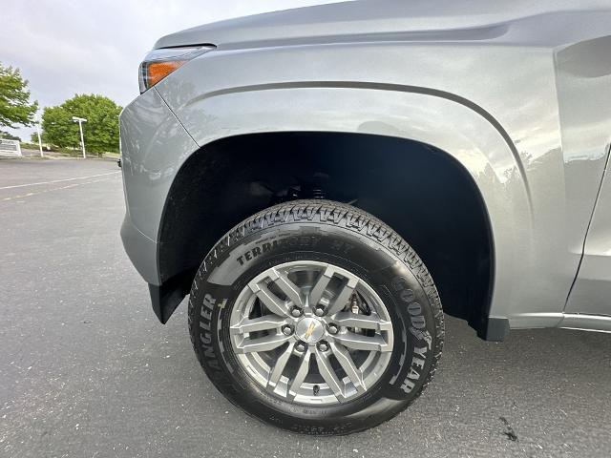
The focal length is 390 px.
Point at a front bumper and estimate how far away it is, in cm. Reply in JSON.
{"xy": [149, 183], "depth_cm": 119.9}
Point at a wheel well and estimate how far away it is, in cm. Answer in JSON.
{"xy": [347, 178], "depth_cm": 140.4}
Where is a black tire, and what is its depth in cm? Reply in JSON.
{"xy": [345, 252], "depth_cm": 110.9}
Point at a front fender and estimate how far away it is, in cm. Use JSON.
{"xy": [402, 123], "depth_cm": 103.2}
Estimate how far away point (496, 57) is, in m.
0.999
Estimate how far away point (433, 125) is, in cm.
102.1
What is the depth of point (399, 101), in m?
1.032
